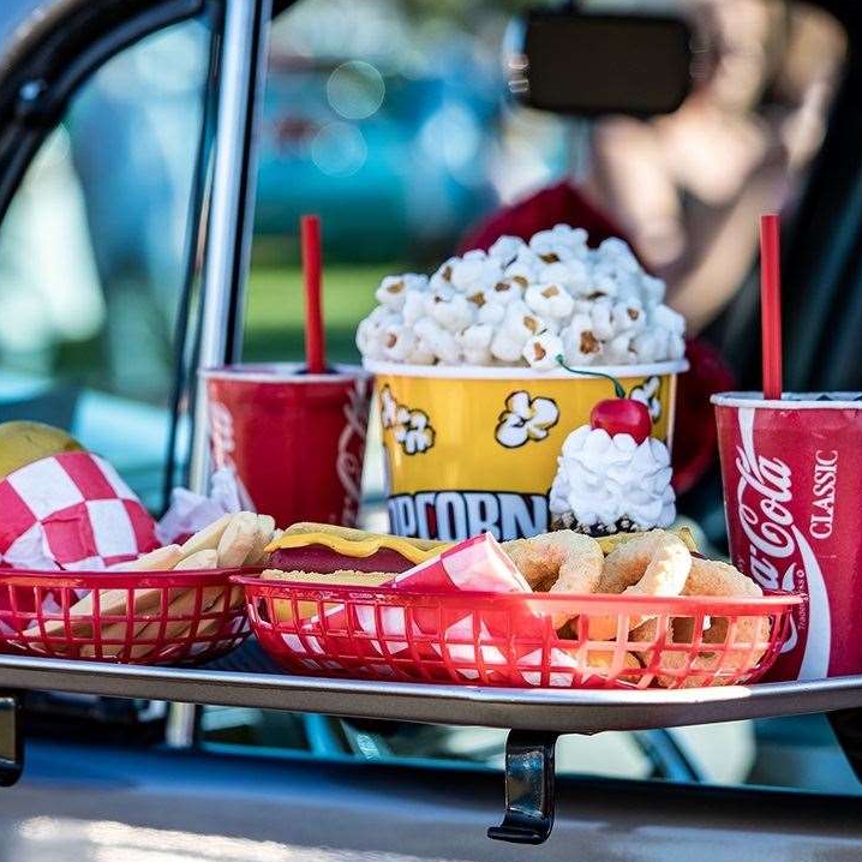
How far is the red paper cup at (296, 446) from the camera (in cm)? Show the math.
Edges: (208, 446), (366, 446)
Real size ≈ 8.3 cm
Size in the image = 366 - 208 = 158 px
Focal length ≈ 5120 px
Distance = focal length · real size / size in the image = 5120 · 8.3 / 158 = 269.0 cm
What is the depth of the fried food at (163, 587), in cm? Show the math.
Edges: (17, 639), (278, 533)
Real size ≈ 13.9 cm
Size in the image = √((278 - 17)² + (639 - 533)²) = 282 px
Distance = focal length · real size / size in the image = 5120 · 13.9 / 282 = 252.4 cm
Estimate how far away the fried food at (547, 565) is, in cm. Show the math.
Edges: (503, 550), (603, 551)
Real size ≈ 4.8 cm
Size in the image = √((603 - 503)² + (551 - 550)²) = 100 px
Distance = focal length · real size / size in the image = 5120 · 4.8 / 100 = 245.8 cm
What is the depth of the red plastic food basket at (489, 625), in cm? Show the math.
Edges: (251, 625), (781, 646)
Real size ≈ 25.1 cm
Size in the image = √((781 - 251)² + (646 - 625)²) = 530 px
Distance = focal length · real size / size in the image = 5120 · 25.1 / 530 = 242.5 cm
